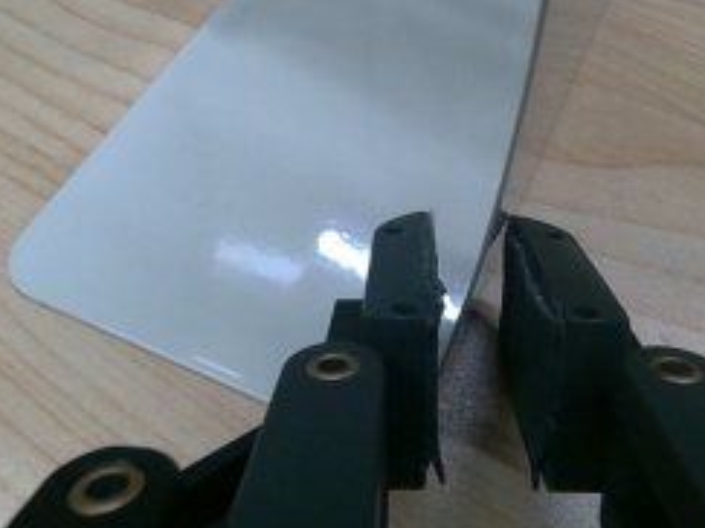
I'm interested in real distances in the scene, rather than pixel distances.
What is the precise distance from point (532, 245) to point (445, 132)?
54 mm

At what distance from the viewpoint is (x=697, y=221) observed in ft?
0.39

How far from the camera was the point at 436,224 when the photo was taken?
115 millimetres

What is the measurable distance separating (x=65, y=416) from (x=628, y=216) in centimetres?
10.8

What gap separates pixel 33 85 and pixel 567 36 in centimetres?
12.5

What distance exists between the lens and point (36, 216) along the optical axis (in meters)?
0.13

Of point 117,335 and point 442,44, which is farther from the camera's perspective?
point 442,44

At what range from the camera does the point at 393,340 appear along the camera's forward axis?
7.4 cm

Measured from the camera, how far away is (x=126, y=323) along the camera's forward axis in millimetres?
118

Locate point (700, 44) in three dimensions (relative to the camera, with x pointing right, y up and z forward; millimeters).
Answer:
(83, 53, 142)

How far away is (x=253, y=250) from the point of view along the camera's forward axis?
0.12 meters

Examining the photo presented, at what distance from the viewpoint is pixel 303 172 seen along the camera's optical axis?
13.2 centimetres

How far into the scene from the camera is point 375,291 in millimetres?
79

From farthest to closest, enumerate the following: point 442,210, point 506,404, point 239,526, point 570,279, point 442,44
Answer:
point 442,44, point 442,210, point 506,404, point 570,279, point 239,526

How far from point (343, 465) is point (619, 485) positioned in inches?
1.35

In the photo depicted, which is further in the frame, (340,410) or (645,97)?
(645,97)

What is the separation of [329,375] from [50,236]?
8.4cm

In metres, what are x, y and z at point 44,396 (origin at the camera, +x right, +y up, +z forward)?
(-0.052, -0.022, 0.113)

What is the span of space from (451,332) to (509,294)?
0.01 meters

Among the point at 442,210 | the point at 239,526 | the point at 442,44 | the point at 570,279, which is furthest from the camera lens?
the point at 442,44

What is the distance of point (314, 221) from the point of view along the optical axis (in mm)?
125

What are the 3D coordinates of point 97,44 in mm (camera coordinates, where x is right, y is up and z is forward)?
(-60, 52, 155)
